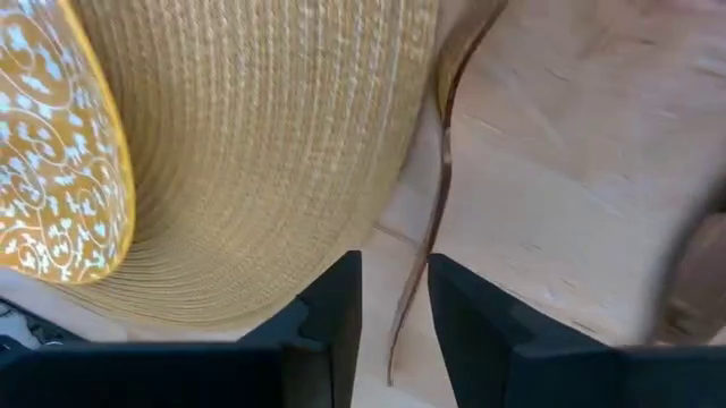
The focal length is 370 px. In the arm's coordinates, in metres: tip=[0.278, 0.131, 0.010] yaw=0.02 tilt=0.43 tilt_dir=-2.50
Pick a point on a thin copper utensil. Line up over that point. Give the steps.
Thin copper utensil: pixel (437, 204)
Going straight down, the gripper lands at: (413, 228)
Offset right in the picture ≈ 0.006 m
Offset up in the picture ≈ 0.011 m
Picture right, in the arm's axes = (cos(yaw), sin(yaw)) = (cos(0.02), sin(0.02)) = (1.000, 0.020)
Picture up, in the arm's axes = (-sin(yaw), cos(yaw)) = (-0.020, 1.000)
Move = offset right * picture right + offset up * picture up = 0.006 * (1.000, 0.020) + 0.011 * (-0.020, 1.000) = (0.006, 0.011) m
Goal = tip + move = (0.278, 0.131) + (0.006, 0.011) = (0.284, 0.142) m
Length of the move = sqrt(0.006^2 + 0.011^2) = 0.013 m
Lined up to begin with (within 0.02 m)? 0.013 < 0.02, so yes
